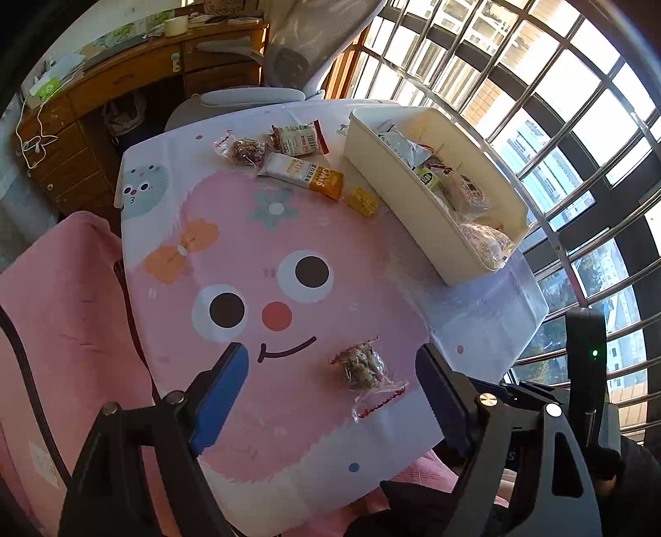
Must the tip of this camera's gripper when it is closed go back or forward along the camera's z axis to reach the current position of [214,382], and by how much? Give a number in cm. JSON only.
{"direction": "back", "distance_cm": 4.6}

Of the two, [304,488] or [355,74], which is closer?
[304,488]

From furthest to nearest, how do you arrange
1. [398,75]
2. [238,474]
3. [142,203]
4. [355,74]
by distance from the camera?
[355,74] > [398,75] > [142,203] > [238,474]

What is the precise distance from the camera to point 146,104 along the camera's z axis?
845mm

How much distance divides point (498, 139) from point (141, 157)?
2.565ft

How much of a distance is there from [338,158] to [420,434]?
44.0cm

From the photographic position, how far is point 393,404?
0.903 feet

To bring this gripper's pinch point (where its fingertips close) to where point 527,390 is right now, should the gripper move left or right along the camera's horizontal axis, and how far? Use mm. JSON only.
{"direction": "right", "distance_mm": 186}

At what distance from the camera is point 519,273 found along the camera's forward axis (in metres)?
0.411

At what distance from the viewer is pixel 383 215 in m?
0.375

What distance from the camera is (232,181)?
0.341m

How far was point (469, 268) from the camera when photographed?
293 millimetres

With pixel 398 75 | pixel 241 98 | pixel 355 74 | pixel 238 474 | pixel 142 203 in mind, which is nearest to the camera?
pixel 238 474

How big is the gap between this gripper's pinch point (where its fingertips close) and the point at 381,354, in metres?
0.186

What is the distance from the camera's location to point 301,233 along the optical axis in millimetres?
332

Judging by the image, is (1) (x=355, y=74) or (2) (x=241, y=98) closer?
(2) (x=241, y=98)

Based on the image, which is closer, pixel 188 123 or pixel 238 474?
pixel 238 474

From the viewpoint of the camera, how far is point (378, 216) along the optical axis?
1.219 feet

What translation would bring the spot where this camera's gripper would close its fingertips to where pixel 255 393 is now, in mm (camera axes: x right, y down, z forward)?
(-79, 88, 119)

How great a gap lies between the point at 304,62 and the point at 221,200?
58.3 cm

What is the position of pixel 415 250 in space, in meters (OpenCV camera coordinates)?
(0.130, -0.045, 0.363)

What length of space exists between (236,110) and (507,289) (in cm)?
64.1

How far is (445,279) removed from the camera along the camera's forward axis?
344 millimetres

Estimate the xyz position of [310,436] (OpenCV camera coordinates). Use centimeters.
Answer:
(-2.0, 17.3, 24.3)

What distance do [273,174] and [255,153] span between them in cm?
5.0

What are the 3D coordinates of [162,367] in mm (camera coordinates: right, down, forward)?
(-189, 100, 233)

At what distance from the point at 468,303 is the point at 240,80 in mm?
1178
